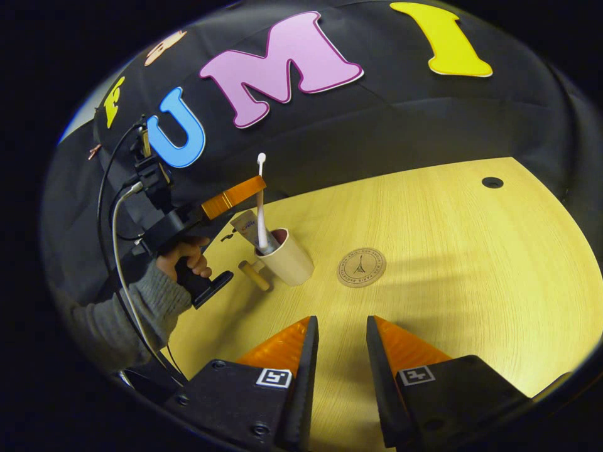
Input: how far away is the spot at 303,364 from the camera in this shot
Use centimeters. A rough figure will do.
Output: 8cm
Input: how far away is the cup at pixel 287,257 from the camera in this shot
Use centimeters. A rough figure will do.
Output: 35cm
Input: how far away is the spot at 359,372 from the camera in this shot
Use centimeters. A rough figure will do.
Output: 18cm
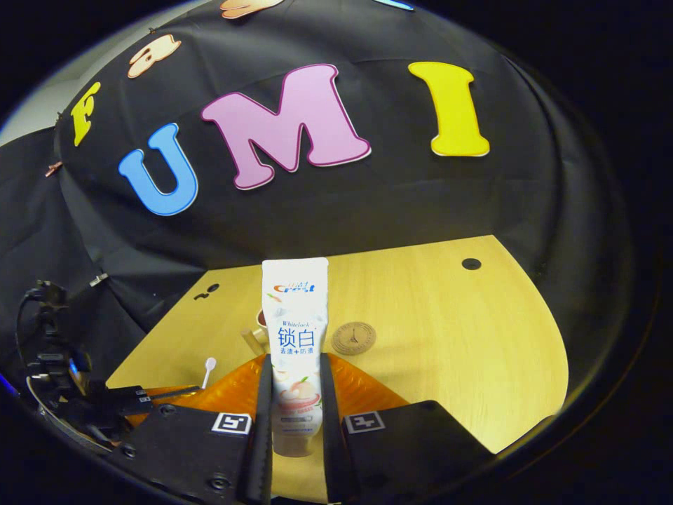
Input: how far away is the coaster at pixel 354,337 from the camera in this shot
Use centimeters. A rough figure will do.
Output: 43cm
Input: how far away is the white toothpaste tube at pixel 294,330 from the camera in this shot
Use centimeters. A rough figure will do.
Output: 12cm
Input: how far away is the cup at pixel 259,334 from the camera in this shot
Use centimeters. A rough figure will do.
Output: 41cm
